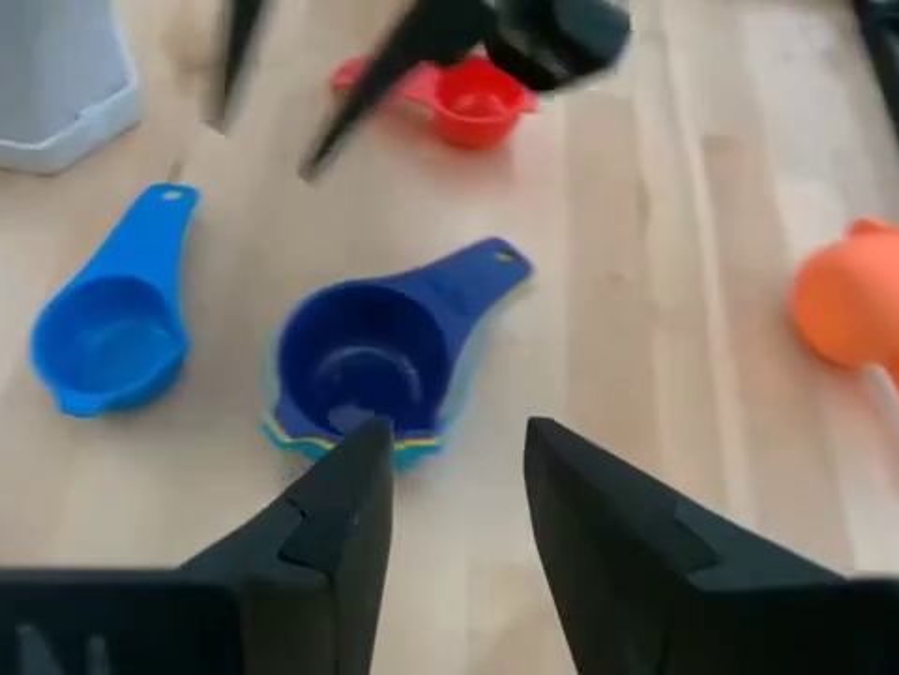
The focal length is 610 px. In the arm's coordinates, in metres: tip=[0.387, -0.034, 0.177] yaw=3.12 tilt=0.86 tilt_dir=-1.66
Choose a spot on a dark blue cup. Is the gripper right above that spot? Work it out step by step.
Dark blue cup: at (358, 366)
Going straight down, the gripper lands at: (392, 575)
Error right in the picture ≈ -0.019 m
Error up in the picture ≈ 0.094 m
Picture right, in the arm's axes = (cos(yaw), sin(yaw)) = (cos(3.12), sin(3.12)) = (-1.000, 0.022)
Picture up, in the arm's axes = (-sin(yaw), cos(yaw)) = (-0.022, -1.000)
Move = error right * picture right + error up * picture up = -0.019 * (-1.000, 0.022) + 0.094 * (-0.022, -1.000) = (0.017, -0.094) m
Target = tip + move = (0.387, -0.034) + (0.017, -0.094) = (0.404, -0.128) m
Distance to move = sqrt(0.017^2 + (-0.094)^2) = 0.096 m
Lined up (within 0.02 m)? 0.096 >= 0.02, so no
